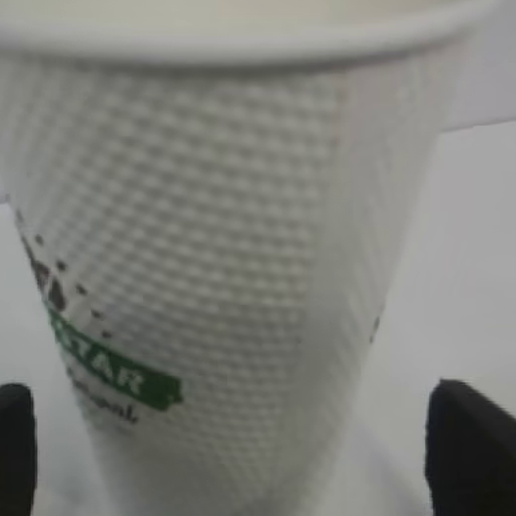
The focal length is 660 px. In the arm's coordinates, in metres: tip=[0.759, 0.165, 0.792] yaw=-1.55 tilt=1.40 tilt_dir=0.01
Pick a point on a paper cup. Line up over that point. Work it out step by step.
Paper cup: at (211, 129)
Spot straight below the gripper: (232, 431)
Error right in the picture ≈ -0.006 m
Error up in the picture ≈ -0.013 m, after correcting for the viewing angle (in raw pixels, the point is above the landing spot)
Picture right, in the arm's axes = (cos(yaw), sin(yaw)) = (cos(-1.55), sin(-1.55)) = (0.021, -1.000)
Picture up, in the arm's axes = (-sin(yaw), cos(yaw)) = (1.000, 0.021)
Move = error right × picture right + error up × picture up = -0.006 × (0.021, -1.000) + (-0.013) × (1.000, 0.021) = (-0.013, 0.006) m
Goal = tip + move = (0.759, 0.165) + (-0.013, 0.006) = (0.746, 0.171) m
Distance to move = √((-0.013)² + 0.006²) = 0.014 m
Lined up to begin with (within 0.02 m)? 0.014 < 0.02, so yes
